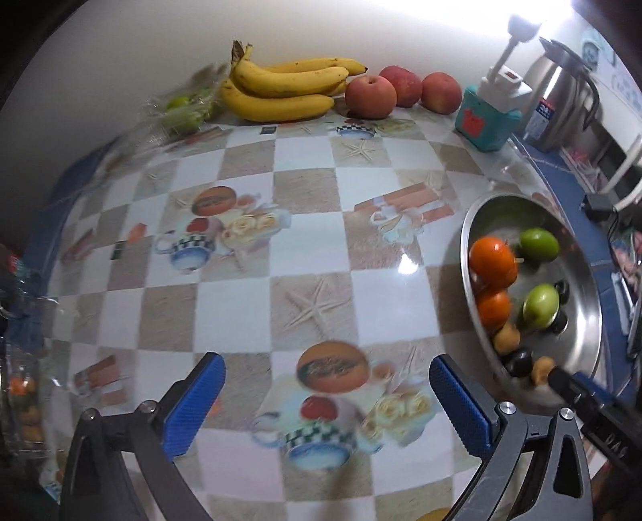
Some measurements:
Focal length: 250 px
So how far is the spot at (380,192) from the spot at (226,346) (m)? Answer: 0.202 metres
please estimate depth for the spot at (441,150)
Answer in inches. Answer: The camera is 10.5 inches from the spot at (441,150).
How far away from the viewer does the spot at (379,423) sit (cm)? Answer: Somewhere near 15.6 centimetres.
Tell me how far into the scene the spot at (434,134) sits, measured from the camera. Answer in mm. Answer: It's roughly 282 millimetres from the lens.
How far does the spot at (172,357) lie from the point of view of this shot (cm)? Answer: About 17.2 centimetres.
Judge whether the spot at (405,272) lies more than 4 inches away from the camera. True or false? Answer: True
